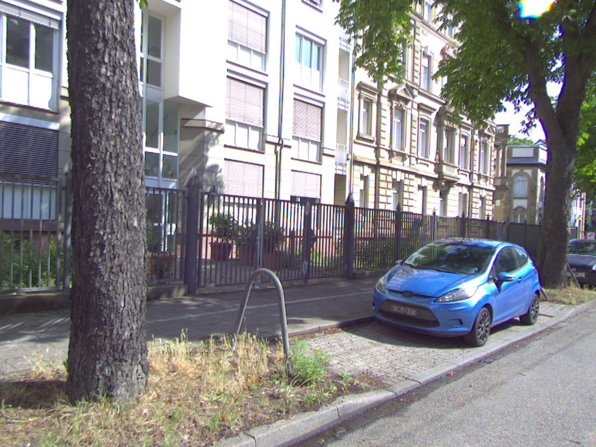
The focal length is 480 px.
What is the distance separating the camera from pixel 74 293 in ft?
11.1

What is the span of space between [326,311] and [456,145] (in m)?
26.7

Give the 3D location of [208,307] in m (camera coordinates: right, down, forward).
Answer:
(-1.49, 1.35, 7.82)

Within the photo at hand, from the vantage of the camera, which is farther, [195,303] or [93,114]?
[195,303]

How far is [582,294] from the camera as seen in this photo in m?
12.0

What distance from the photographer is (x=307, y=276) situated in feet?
38.9

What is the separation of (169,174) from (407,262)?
419 inches

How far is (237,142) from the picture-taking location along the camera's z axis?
712 inches

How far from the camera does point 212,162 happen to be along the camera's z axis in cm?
1692

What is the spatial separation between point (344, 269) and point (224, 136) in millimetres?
7176

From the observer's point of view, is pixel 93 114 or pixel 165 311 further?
pixel 165 311

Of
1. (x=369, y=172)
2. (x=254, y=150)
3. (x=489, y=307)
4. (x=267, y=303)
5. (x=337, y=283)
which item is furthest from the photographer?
(x=369, y=172)

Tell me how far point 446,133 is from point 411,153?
16.1 feet

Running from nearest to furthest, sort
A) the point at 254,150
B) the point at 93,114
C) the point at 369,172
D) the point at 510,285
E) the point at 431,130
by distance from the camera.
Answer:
1. the point at 93,114
2. the point at 510,285
3. the point at 254,150
4. the point at 369,172
5. the point at 431,130

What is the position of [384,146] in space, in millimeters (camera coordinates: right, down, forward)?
(4453, -3863, 25619)

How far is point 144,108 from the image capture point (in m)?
3.68

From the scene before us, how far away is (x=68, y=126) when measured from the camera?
42.3 feet

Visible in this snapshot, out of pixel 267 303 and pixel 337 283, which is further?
pixel 337 283

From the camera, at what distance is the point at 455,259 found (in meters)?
9.11

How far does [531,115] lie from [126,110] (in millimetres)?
11754

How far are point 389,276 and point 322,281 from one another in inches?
187

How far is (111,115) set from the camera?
11.1 ft

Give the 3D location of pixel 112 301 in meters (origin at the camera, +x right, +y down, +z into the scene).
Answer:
(-3.11, 1.26, 7.68)
